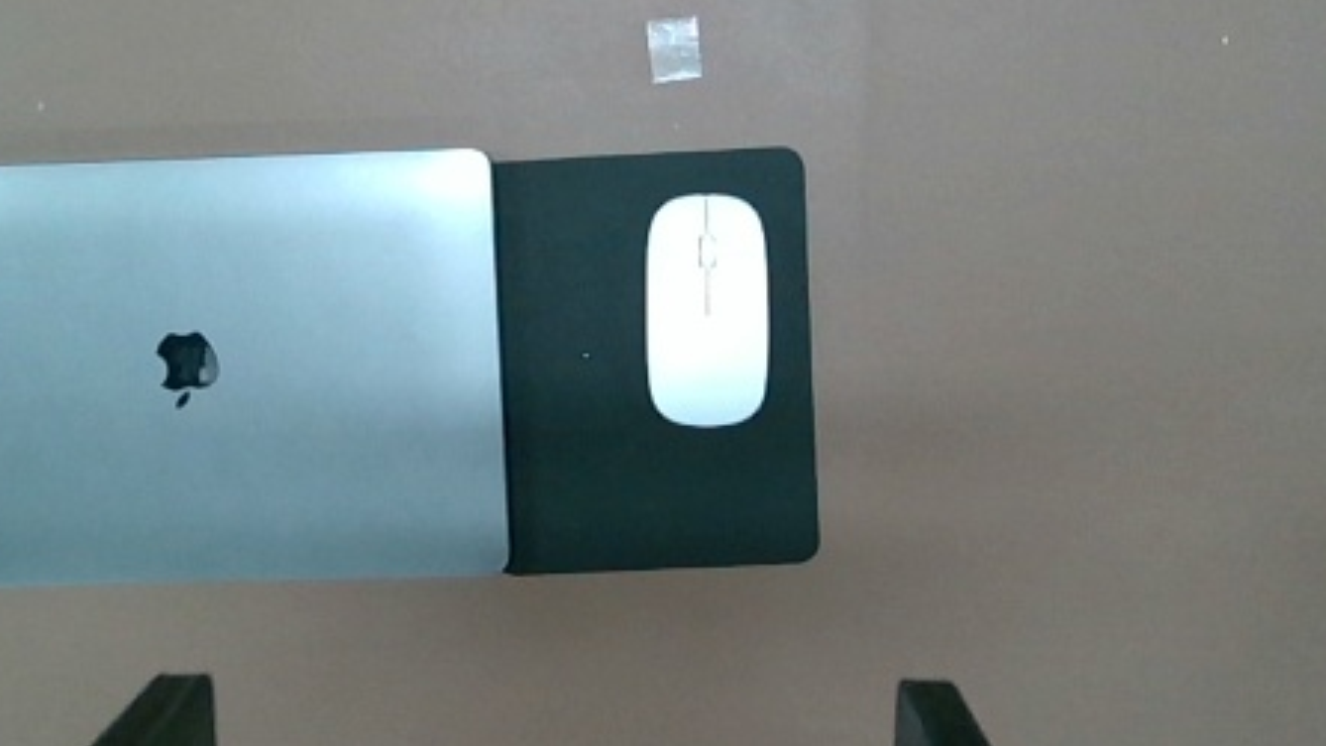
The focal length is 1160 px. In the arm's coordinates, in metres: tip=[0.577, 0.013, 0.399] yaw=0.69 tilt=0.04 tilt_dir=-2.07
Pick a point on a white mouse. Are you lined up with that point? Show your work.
White mouse: pixel (703, 236)
Where the gripper would land: (642, 313)
Error right in the picture ≈ 0.030 m
Error up in the picture ≈ 0.036 m
Picture right, in the arm's axes = (cos(yaw), sin(yaw)) = (cos(0.69), sin(0.69)) = (0.771, 0.637)
Picture up, in the arm's axes = (-sin(yaw), cos(yaw)) = (-0.637, 0.771)
Move = error right × picture right + error up × picture up = 0.030 × (0.771, 0.637) + 0.036 × (-0.637, 0.771) = (0.000, 0.047) m
Goal = tip + move = (0.577, 0.013) + (0.000, 0.047) = (0.577, 0.060) m
Length of the move = √(0.000² + 0.047²) = 0.047 m
Lined up (within 0.02 m)? 0.047 ≥ 0.02, so no
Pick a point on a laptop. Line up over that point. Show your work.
Laptop: pixel (182, 370)
Where the gripper would land: (642, 313)
Error right in the picture ≈ -0.225 m
Error up in the picture ≈ -0.023 m
Picture right, in the arm's axes = (cos(yaw), sin(yaw)) = (cos(0.69), sin(0.69)) = (0.771, 0.637)
Picture up, in the arm's axes = (-sin(yaw), cos(yaw)) = (-0.637, 0.771)
Move = error right × picture right + error up × picture up = -0.225 × (0.771, 0.637) + (-0.023) × (-0.637, 0.771) = (-0.159, -0.161) m
Goal = tip + move = (0.577, 0.013) + (-0.159, -0.161) = (0.418, -0.148) m
Length of the move = √((-0.159)² + (-0.161)²) = 0.226 m
Lined up already (within 0.02 m)? 0.226 ≥ 0.02, so no
